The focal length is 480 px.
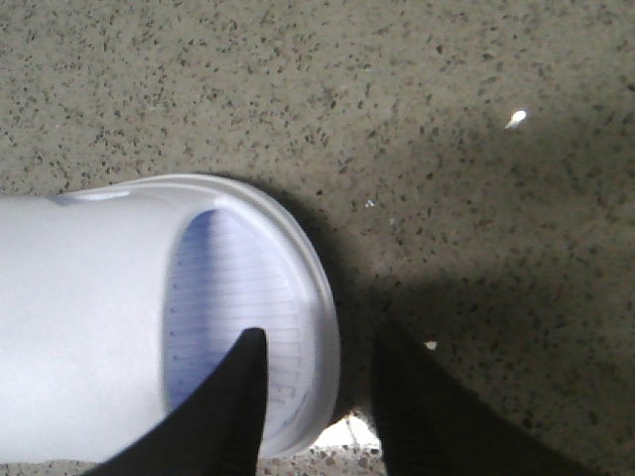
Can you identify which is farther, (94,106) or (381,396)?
(94,106)

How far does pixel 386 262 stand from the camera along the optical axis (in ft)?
0.546

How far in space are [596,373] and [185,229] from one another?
0.132 metres

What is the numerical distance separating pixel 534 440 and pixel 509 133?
0.380 feet

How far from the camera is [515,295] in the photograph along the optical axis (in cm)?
15.2

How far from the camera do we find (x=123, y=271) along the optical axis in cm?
14.7

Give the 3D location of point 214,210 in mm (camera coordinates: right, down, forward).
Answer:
(-36, -6, 164)

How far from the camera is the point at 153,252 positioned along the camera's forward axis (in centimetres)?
14.8

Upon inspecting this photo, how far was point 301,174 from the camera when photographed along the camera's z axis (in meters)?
0.182

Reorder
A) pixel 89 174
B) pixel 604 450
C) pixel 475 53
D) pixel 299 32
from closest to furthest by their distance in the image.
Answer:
pixel 604 450 < pixel 475 53 < pixel 299 32 < pixel 89 174

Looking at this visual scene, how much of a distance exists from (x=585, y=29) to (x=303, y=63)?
0.098 meters

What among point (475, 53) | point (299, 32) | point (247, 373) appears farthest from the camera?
point (299, 32)

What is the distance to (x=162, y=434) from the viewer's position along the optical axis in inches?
2.84

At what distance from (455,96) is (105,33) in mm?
161

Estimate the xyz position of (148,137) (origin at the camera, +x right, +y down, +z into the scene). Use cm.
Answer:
(-7.3, -3.8, 20.6)

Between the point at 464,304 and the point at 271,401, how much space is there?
0.068 meters

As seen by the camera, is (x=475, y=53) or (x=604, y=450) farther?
(x=475, y=53)

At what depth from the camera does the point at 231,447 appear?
0.261 feet

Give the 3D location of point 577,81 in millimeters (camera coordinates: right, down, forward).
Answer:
(82, -47, 157)

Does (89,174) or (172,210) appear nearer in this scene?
(172,210)

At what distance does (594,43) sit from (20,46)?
251 mm

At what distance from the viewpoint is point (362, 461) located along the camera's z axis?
158mm

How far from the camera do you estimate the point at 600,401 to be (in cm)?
14.1
